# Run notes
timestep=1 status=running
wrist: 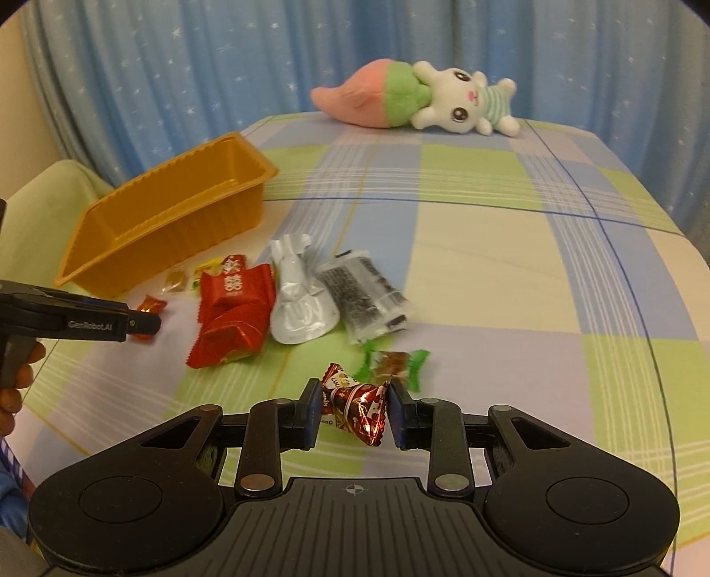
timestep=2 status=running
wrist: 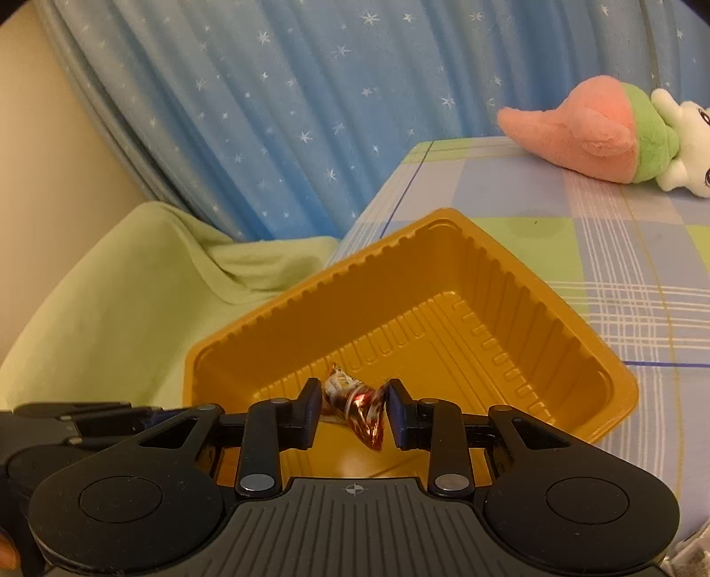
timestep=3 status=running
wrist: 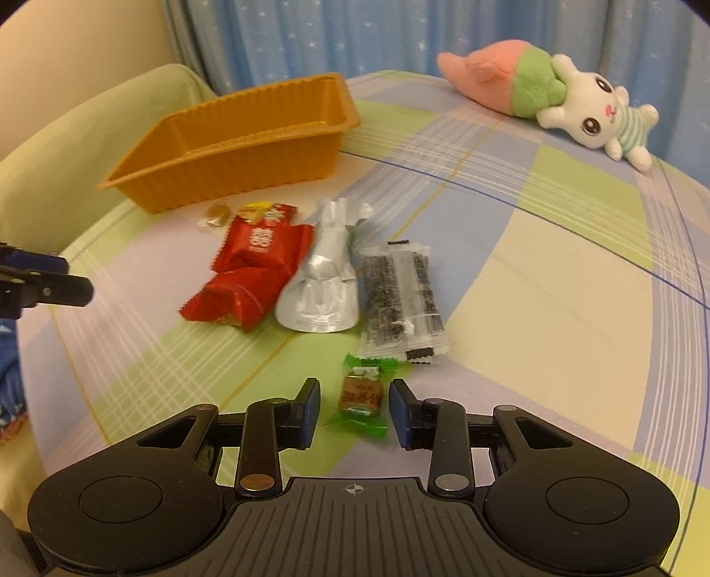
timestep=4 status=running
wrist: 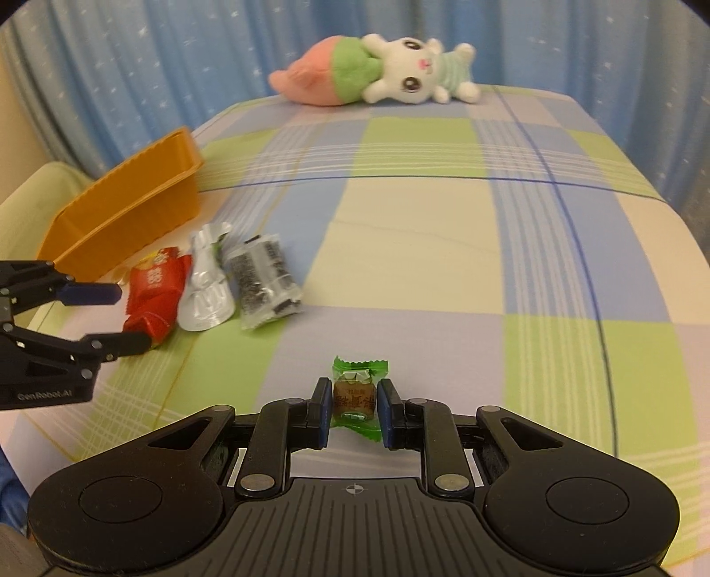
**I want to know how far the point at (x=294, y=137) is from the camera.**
Depth: 17.3 inches.

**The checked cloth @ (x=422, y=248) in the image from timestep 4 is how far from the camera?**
10.0 inches or so.

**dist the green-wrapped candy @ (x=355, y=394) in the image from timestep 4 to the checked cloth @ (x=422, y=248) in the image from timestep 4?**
Roughly 6.1 inches.

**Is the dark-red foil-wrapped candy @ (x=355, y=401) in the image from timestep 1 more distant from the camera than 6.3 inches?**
No

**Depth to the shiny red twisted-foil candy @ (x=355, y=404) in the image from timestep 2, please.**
That's 5.1 inches.

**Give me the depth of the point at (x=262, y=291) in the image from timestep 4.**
The point at (x=262, y=291) in the image from timestep 4 sits about 8.8 inches away.

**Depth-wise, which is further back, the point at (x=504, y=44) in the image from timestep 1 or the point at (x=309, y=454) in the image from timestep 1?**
Looks like the point at (x=504, y=44) in the image from timestep 1.

